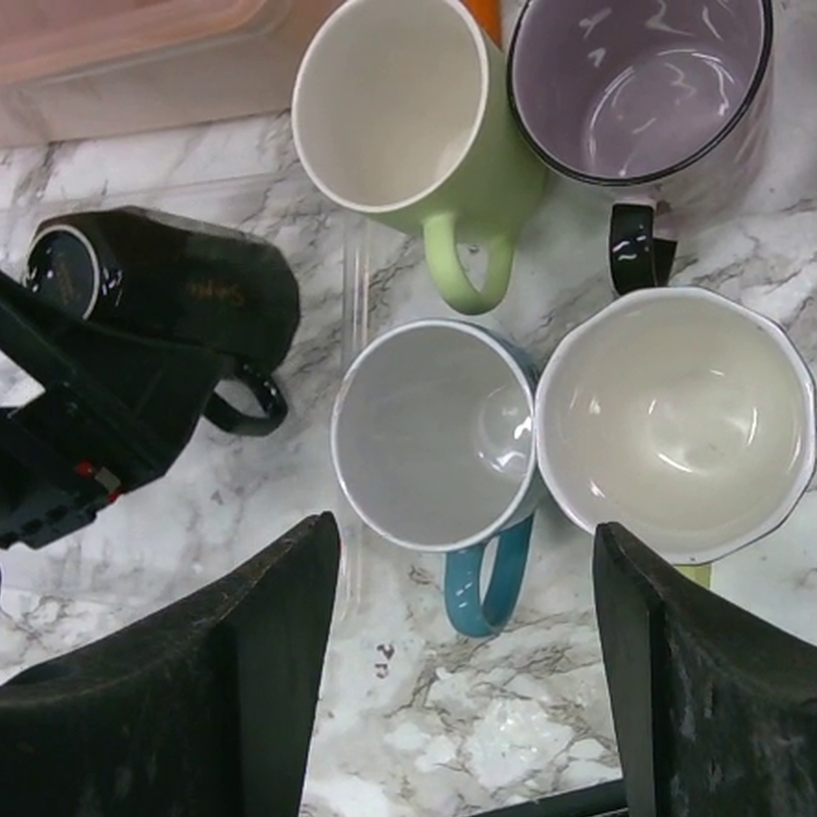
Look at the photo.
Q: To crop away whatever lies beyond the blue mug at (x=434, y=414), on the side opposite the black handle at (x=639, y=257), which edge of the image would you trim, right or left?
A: left
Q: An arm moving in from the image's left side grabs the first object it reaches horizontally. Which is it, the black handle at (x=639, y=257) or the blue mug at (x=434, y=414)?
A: the blue mug
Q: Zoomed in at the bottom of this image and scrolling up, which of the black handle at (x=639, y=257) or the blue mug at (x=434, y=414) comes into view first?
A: the blue mug
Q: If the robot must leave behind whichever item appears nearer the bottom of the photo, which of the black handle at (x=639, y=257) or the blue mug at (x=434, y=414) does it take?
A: the black handle
